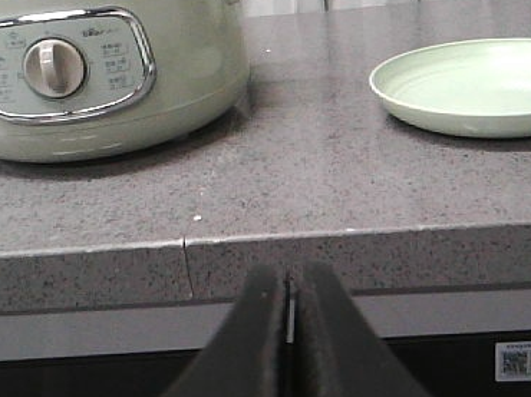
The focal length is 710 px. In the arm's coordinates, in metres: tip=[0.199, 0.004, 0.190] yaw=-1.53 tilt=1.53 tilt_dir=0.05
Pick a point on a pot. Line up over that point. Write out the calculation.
Pot: at (104, 68)
Spot straight below the gripper: (293, 319)
Gap right in the picture ≈ -0.134 m
Gap up in the picture ≈ 0.376 m
Picture right, in the arm's axes = (cos(yaw), sin(yaw)) = (cos(-1.53), sin(-1.53)) = (0.041, -0.999)
Picture up, in the arm's axes = (-sin(yaw), cos(yaw)) = (0.999, 0.041)
Move = gap right · picture right + gap up · picture up = -0.134 · (0.041, -0.999) + 0.376 · (0.999, 0.041) = (0.370, 0.149) m
New position = tip + move = (0.199, 0.004) + (0.370, 0.149) = (0.569, 0.153) m
Length of the move = √(0.370² + 0.149²) = 0.399 m
Lined up before the move (within 0.02 m)? 0.399 ≥ 0.02, so no
